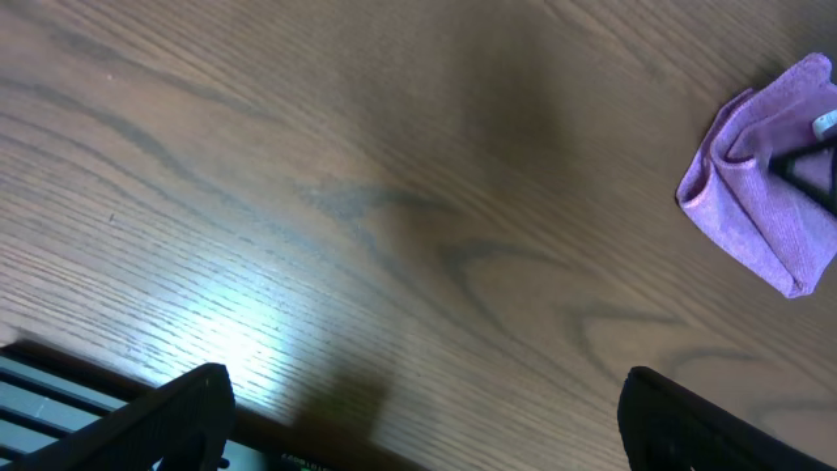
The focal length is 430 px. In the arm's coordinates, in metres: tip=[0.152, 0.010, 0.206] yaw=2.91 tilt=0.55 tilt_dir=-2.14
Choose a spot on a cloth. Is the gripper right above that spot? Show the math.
Cloth: at (772, 228)
Spot straight below the gripper: (360, 298)
Gap right in the picture ≈ 0.342 m
Gap up in the picture ≈ 0.058 m
Picture right, in the arm's axes = (cos(yaw), sin(yaw)) = (cos(2.91), sin(2.91)) = (-0.973, 0.230)
Picture up, in the arm's axes = (-sin(yaw), cos(yaw)) = (-0.230, -0.973)
Move = gap right × picture right + gap up × picture up = 0.342 × (-0.973, 0.230) + 0.058 × (-0.230, -0.973) = (-0.346, 0.022) m
Target = tip + move = (0.152, 0.010) + (-0.346, 0.022) = (-0.194, 0.032) m
Length of the move = √((-0.346)² + 0.022²) = 0.347 m
Lined up (within 0.02 m)? 0.347 ≥ 0.02, so no
